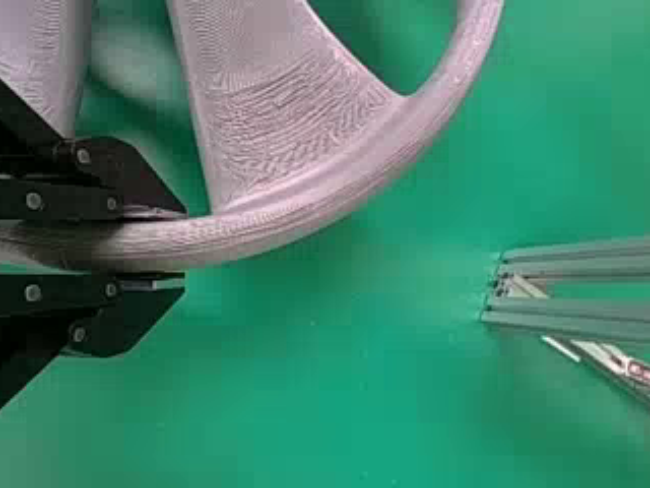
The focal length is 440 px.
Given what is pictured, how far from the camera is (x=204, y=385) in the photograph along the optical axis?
0.780 feet

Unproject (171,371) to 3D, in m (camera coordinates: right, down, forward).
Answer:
(-0.079, 0.066, 0.232)

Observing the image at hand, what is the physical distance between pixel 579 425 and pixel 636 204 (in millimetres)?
231

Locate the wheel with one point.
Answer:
(283, 226)

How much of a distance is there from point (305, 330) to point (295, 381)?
3.0 centimetres

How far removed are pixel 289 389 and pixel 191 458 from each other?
0.06m

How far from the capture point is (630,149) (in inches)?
16.75

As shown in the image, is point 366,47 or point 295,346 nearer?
point 295,346

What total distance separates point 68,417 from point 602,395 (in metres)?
0.41

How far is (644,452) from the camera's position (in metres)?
0.39

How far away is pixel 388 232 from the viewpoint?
295 millimetres

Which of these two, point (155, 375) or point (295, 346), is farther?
point (295, 346)

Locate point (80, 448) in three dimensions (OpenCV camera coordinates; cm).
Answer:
(-11.5, 9.6, 21.4)

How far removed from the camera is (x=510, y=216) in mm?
343

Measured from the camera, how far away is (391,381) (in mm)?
284

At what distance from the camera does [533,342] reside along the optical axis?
342mm

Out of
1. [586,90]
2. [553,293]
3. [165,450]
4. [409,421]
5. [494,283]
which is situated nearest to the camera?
[165,450]

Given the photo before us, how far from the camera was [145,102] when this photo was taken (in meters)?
0.24
